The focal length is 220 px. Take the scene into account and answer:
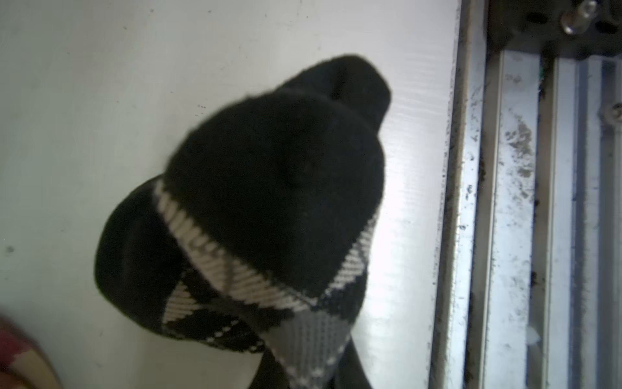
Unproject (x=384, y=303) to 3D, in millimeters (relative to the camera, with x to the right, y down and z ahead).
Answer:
(37, 52, 110)

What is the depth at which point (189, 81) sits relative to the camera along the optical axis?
0.120 meters

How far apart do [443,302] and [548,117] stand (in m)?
0.109

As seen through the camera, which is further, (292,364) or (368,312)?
(368,312)

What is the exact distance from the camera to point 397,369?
107 millimetres

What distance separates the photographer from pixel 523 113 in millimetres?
117

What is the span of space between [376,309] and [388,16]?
15.1 cm

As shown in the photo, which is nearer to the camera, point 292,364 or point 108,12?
point 292,364

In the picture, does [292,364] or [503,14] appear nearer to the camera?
[292,364]

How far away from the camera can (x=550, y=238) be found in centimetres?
11.0

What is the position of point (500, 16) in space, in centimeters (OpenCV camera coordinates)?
(10.2, -8.9, 11.6)

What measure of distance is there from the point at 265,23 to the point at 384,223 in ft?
0.405

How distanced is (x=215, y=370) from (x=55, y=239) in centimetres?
10.4

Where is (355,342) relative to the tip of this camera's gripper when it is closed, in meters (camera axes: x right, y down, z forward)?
(0.023, 0.018, 0.013)

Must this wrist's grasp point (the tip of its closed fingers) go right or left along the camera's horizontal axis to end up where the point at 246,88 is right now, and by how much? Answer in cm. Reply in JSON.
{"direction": "left", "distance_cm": 3.5}

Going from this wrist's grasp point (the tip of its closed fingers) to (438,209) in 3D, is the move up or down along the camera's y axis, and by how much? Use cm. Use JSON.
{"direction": "up", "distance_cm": 4.4}

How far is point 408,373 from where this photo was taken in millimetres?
106

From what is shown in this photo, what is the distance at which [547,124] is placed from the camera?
11.6 cm

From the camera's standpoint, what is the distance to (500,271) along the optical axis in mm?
109

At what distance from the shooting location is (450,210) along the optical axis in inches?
4.49

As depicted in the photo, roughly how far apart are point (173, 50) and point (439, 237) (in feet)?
0.569

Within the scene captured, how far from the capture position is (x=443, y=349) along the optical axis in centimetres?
10.7

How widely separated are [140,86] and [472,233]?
192 millimetres

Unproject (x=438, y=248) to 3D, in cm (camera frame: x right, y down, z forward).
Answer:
(6.6, 2.6, 11.2)

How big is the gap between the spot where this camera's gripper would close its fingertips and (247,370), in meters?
0.044
